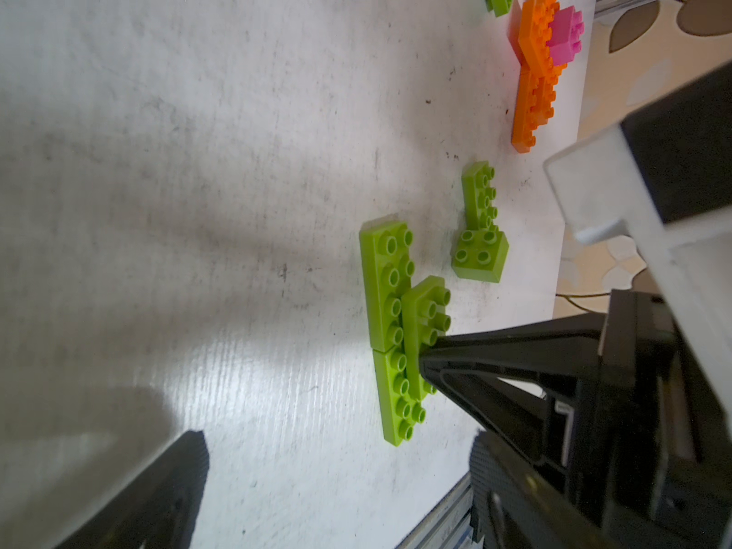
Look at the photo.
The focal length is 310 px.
**To tap the top brick @ (424, 309) on the edge nearest to the gripper, which edge should the gripper aim for, left or right as seen by the camera?**
Left

**Because of the square brick @ (479, 255), which side of the frame is the risky lane, right or left?**
Right

